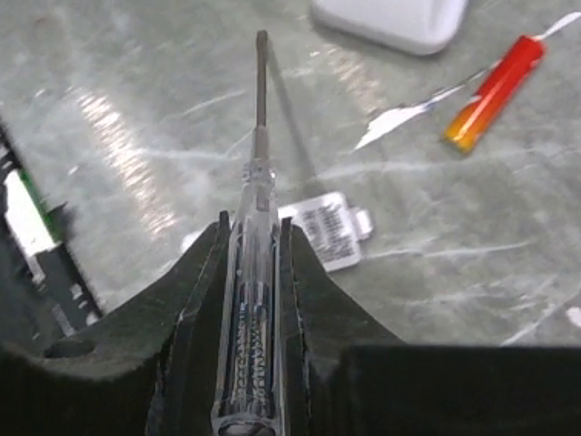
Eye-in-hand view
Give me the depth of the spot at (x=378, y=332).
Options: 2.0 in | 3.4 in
3.4 in
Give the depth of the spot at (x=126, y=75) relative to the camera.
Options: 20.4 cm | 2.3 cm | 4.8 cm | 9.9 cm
20.4 cm
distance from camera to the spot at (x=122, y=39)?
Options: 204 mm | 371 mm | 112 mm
204 mm
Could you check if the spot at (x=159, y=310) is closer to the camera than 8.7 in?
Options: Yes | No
Yes
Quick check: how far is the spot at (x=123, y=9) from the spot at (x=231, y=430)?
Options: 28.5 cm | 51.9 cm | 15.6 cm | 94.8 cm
15.6 cm
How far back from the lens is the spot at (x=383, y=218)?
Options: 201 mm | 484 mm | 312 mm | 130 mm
201 mm
